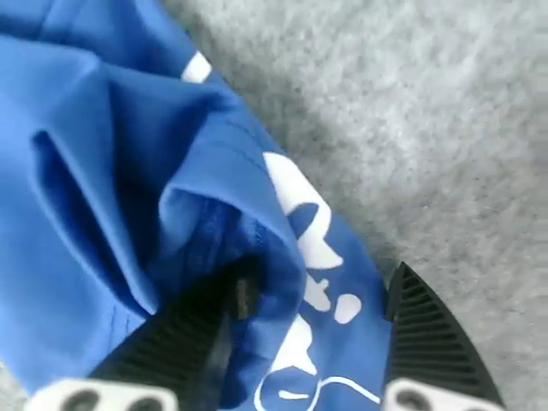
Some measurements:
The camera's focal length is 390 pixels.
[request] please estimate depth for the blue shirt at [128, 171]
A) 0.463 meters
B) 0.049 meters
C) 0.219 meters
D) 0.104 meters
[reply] D
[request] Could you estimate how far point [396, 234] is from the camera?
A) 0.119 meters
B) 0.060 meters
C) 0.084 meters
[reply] A
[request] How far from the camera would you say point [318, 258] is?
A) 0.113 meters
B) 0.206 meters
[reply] A
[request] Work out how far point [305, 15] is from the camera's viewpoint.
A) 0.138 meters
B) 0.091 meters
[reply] B
